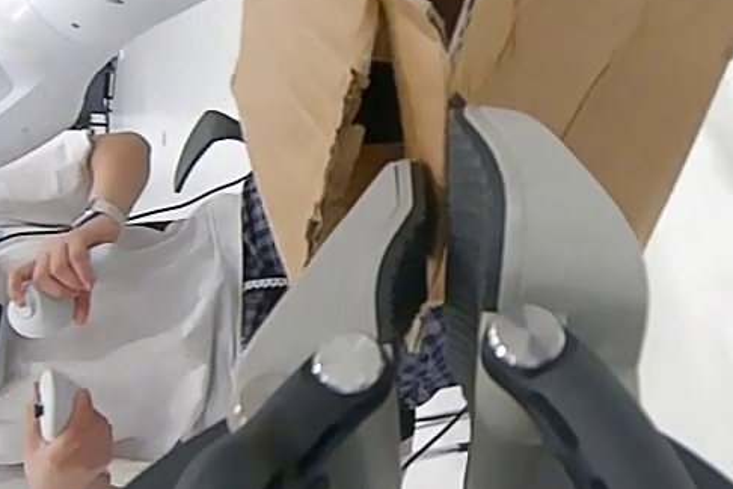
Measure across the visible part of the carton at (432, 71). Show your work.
Real size ~ 11.2 cm
Edges: (240, 31), (699, 127)
Size in pixels = sqrt((699 - 240)**2 + (127 - 31)**2) = 469 px
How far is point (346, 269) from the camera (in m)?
0.10
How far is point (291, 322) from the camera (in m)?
0.09
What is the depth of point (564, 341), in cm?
8.4
